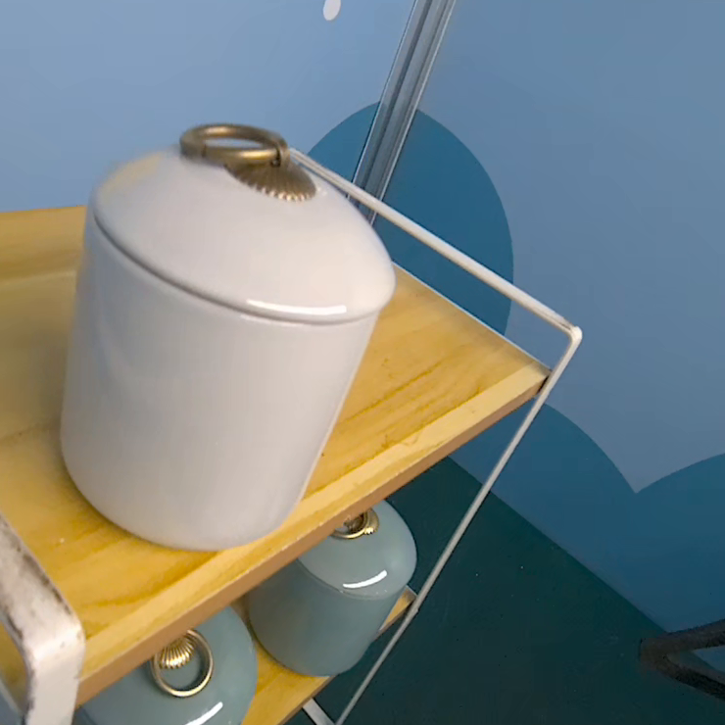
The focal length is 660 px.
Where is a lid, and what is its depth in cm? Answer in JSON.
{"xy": [231, 223], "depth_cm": 13.5}
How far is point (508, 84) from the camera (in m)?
0.753
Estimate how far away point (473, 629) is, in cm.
62.1
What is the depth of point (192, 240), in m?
0.132
